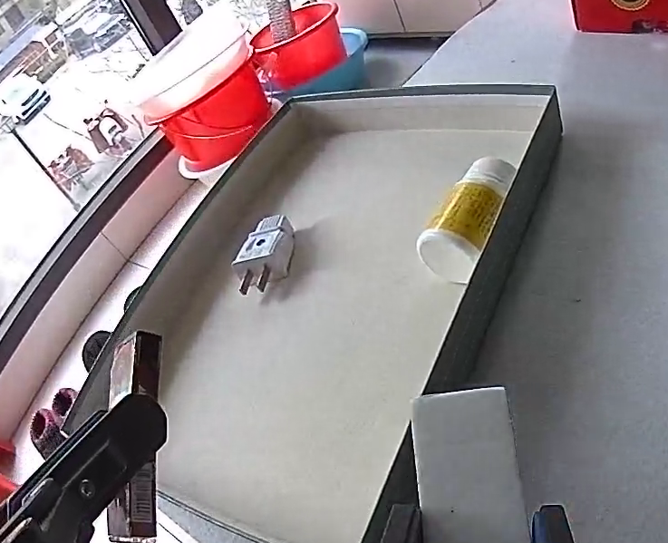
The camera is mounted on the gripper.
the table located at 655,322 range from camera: 0.217 m
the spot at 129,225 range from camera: 1.552 m
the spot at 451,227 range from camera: 0.251 m
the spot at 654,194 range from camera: 0.265 m
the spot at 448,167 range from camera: 0.337 m
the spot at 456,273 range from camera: 0.266 m
